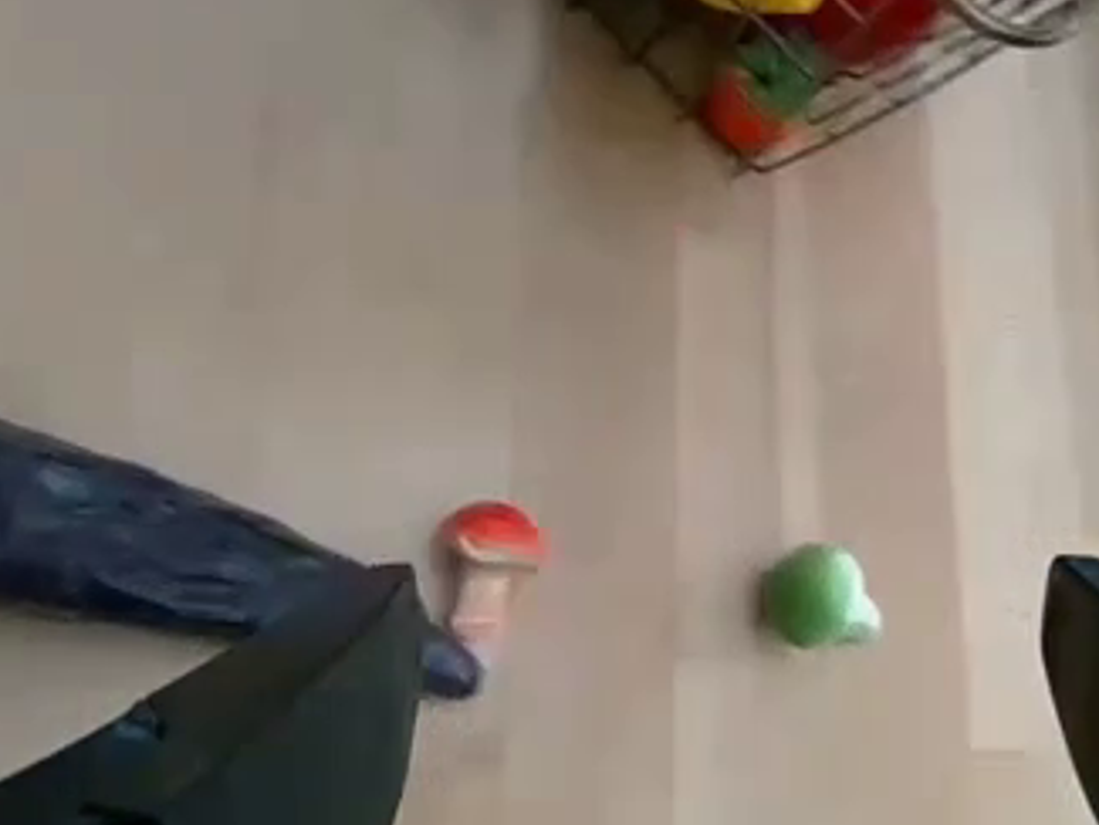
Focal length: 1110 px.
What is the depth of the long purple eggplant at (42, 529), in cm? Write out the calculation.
Actual span ≈ 3.5 cm
Edge pixels: (27, 605), (61, 443)
Span in pixels = sqrt((61 - 27)^2 + (605 - 443)^2) = 166 px
Distance from the camera = focal length * actual span / span in pixels = 1110 * 3.5 / 166 = 23.4 cm
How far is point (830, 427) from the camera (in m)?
0.340
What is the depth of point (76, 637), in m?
0.260
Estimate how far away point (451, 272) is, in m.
0.316
